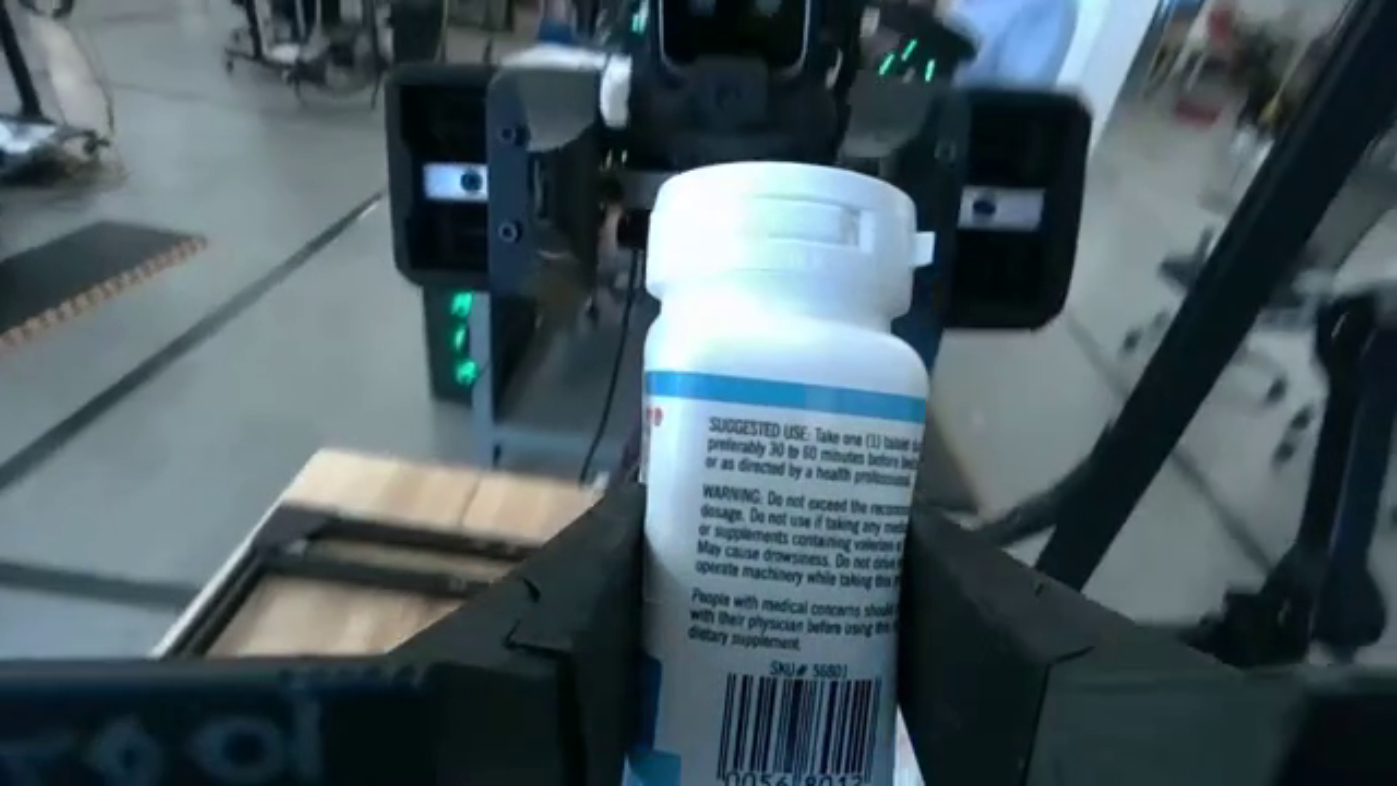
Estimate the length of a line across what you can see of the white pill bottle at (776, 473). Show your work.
Physical size ≈ 3.5 cm
Edge pixels: (647, 473), (915, 473)
Apparent size = 915 - 647 = 268 px
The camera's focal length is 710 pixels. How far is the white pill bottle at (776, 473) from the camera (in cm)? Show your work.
Depth = focal length · physical size / apparent size = 710 · 3.5 / 268 = 9.3 cm
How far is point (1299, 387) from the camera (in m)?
2.998
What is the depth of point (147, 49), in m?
4.966
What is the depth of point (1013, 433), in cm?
254.2
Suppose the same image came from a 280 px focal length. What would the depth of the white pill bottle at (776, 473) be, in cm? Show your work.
Depth = focal length · physical size / apparent size = 280 · 3.5 / 268 = 3.7 cm
